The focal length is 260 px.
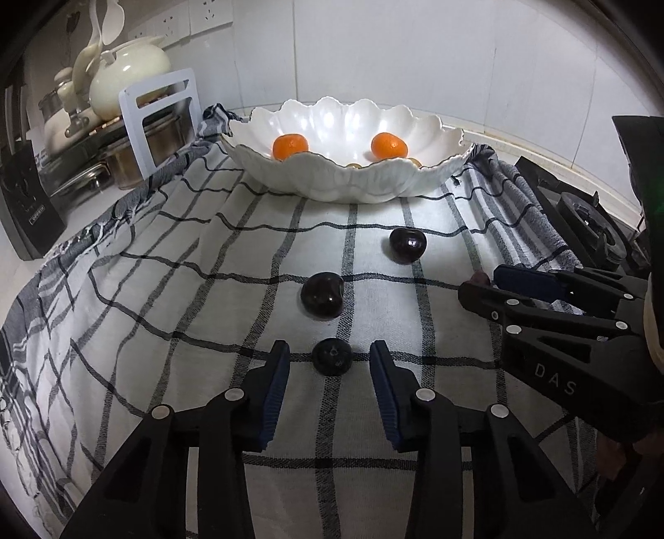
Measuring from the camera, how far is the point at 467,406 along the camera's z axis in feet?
0.39

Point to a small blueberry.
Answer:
[332, 357]

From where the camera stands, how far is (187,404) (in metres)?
0.12

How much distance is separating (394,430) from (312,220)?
0.19 metres

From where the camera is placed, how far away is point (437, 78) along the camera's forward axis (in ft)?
0.96

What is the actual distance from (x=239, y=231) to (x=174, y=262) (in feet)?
0.21

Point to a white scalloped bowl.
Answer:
[432,166]

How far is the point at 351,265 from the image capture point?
0.621 feet

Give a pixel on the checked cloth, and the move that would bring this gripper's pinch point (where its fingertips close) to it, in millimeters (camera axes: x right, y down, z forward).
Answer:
[166, 290], offset (-129, -27, 43)

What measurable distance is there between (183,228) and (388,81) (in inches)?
15.04

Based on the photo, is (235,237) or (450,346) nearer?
(450,346)

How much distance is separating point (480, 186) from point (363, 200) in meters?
0.16

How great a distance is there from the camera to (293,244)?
205 millimetres

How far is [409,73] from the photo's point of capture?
0.977 ft

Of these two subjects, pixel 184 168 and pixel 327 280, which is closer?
pixel 327 280

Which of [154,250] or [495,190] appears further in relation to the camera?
[495,190]

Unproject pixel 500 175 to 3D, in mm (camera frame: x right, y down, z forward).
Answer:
(215, -133, 246)

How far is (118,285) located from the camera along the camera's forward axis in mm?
178

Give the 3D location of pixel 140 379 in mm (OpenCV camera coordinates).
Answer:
(-125, 64, 125)

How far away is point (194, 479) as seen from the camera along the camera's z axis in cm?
9.1
